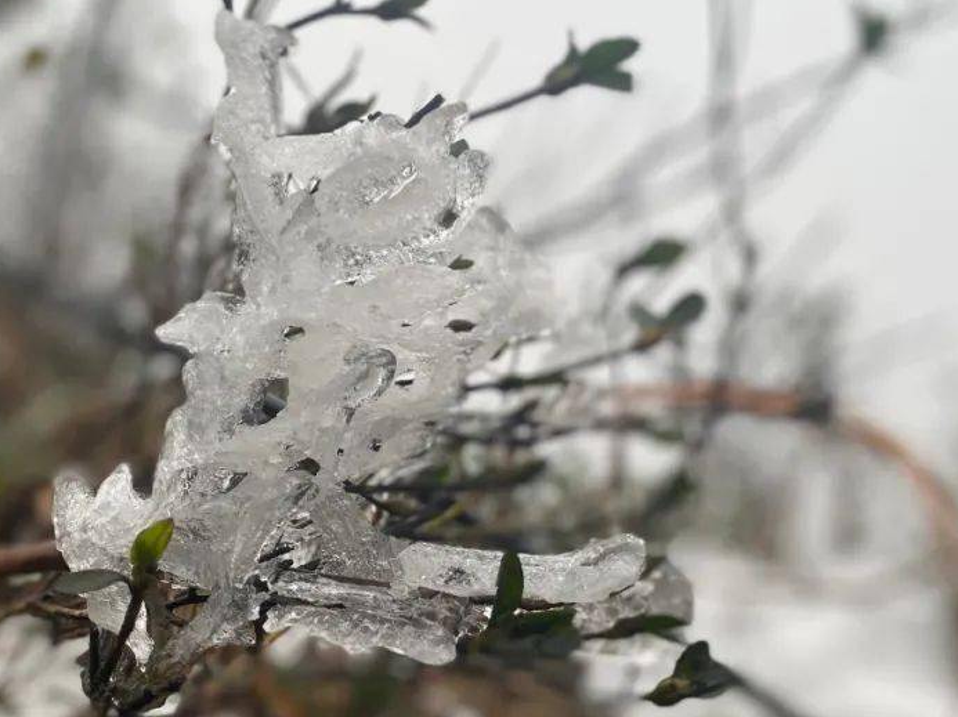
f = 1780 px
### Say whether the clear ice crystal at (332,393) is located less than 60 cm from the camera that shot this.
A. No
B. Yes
B

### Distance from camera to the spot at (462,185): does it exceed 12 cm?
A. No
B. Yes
B

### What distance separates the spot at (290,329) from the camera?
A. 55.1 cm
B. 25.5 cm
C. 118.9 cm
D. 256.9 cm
B

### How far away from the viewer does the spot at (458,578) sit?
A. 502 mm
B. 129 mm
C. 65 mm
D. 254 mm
D

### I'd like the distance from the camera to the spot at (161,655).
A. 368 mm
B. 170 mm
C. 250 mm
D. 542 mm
C

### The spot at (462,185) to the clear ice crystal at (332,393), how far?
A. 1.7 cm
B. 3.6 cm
B

